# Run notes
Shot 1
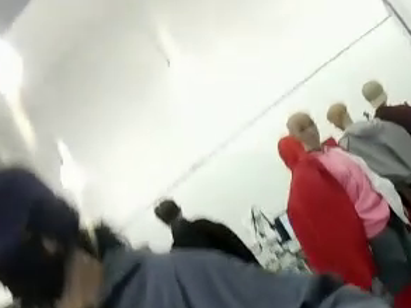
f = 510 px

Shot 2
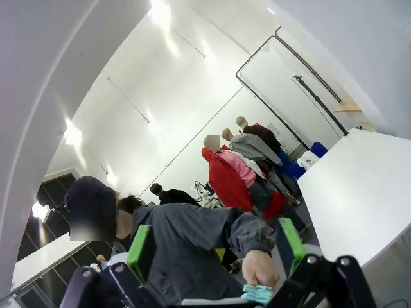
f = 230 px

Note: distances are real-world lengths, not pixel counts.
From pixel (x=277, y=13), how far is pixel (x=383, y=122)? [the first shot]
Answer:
8.2 ft
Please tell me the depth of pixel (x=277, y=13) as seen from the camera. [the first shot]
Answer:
17.1 ft
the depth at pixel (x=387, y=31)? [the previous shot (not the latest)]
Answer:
15.9 ft
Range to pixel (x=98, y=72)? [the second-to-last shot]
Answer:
19.9 ft
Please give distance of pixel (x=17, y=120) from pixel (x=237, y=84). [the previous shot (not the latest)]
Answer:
10.4 ft
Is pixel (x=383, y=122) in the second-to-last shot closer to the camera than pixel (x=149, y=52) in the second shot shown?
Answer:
yes
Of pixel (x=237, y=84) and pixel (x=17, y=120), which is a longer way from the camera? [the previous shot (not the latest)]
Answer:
pixel (x=17, y=120)
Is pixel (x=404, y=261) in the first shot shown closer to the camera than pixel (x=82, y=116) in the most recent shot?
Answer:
yes
